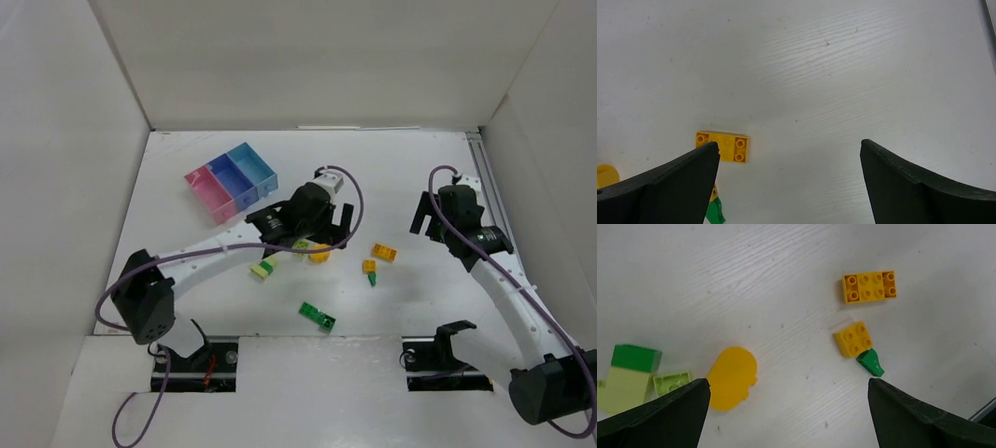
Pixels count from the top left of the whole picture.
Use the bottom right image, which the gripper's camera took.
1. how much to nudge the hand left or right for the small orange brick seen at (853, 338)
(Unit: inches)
right 3
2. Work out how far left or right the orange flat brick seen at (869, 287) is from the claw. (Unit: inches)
right 3
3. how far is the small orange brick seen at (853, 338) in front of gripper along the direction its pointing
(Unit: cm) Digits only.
12
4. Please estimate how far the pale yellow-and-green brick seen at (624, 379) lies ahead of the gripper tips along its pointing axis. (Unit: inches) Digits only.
2
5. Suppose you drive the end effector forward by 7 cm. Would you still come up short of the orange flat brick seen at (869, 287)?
Yes
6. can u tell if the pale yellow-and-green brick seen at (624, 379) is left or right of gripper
left
